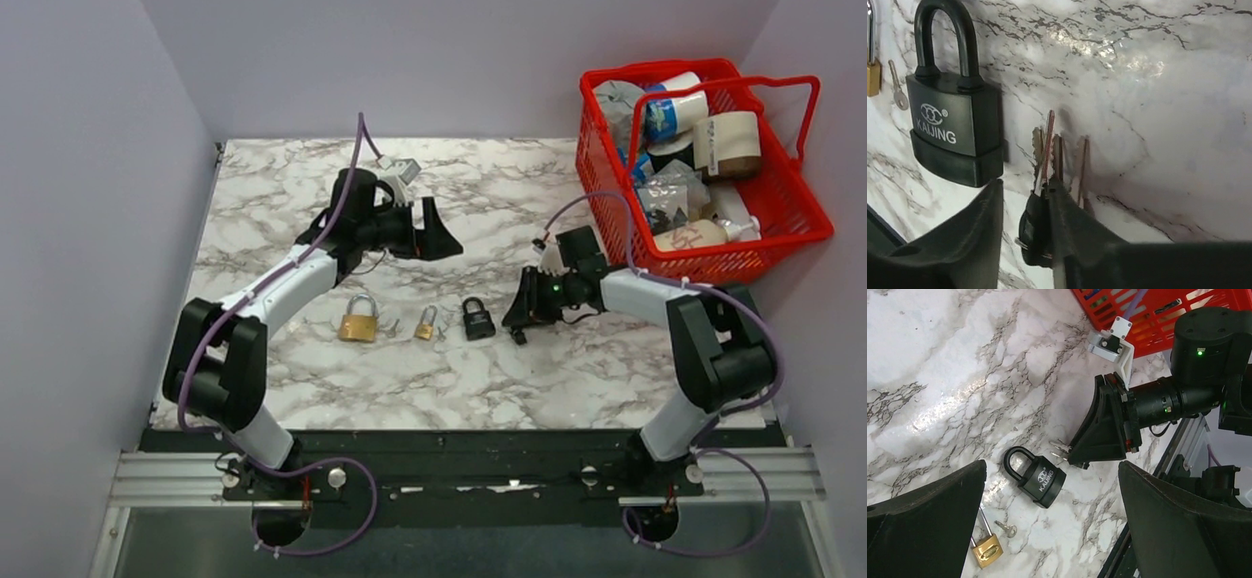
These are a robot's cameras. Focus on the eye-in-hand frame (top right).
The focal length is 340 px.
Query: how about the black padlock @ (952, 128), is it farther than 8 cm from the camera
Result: yes
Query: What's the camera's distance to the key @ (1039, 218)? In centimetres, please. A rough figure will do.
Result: 15 cm
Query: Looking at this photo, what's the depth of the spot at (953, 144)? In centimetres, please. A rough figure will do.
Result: 16 cm
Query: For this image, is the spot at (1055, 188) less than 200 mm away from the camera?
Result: yes
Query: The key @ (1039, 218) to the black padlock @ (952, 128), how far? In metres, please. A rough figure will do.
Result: 0.06 m
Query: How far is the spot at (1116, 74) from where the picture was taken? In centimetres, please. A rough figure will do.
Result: 12 cm
